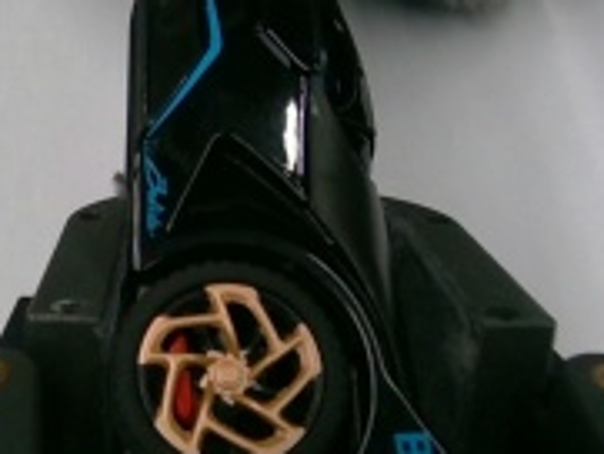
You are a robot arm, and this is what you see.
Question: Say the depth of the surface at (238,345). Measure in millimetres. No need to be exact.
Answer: Around 71 mm

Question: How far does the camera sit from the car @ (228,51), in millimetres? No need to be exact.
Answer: Around 85 mm

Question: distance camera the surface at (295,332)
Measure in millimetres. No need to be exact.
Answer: Around 71 mm

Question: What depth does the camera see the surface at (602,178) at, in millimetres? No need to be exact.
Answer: Around 162 mm

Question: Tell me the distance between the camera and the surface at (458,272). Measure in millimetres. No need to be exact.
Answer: Around 82 mm

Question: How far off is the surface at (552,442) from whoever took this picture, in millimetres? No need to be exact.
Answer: Around 72 mm

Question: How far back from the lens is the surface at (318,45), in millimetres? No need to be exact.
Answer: Around 87 mm

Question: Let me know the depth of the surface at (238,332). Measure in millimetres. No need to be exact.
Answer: Around 72 mm

